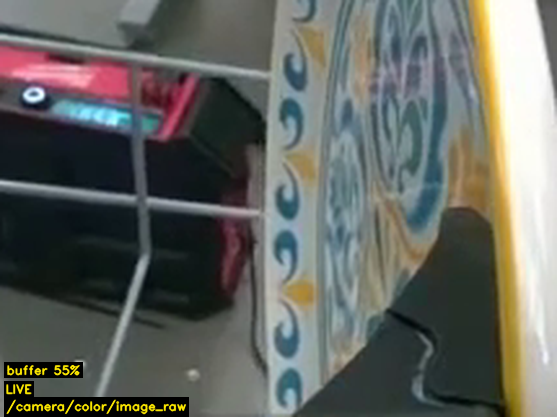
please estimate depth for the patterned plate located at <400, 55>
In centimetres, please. 14.7
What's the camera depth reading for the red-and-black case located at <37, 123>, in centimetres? 117.9
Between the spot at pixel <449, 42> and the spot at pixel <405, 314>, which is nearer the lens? spot at pixel <405, 314>
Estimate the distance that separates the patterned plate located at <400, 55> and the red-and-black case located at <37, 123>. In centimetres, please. 108.4
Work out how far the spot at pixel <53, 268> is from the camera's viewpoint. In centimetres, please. 139.7
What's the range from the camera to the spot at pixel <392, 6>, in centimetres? 14.7
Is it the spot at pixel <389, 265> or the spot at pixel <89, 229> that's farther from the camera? spot at pixel <89, 229>
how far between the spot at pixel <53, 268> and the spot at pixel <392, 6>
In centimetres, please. 130.1
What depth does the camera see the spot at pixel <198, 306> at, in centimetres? 144.1
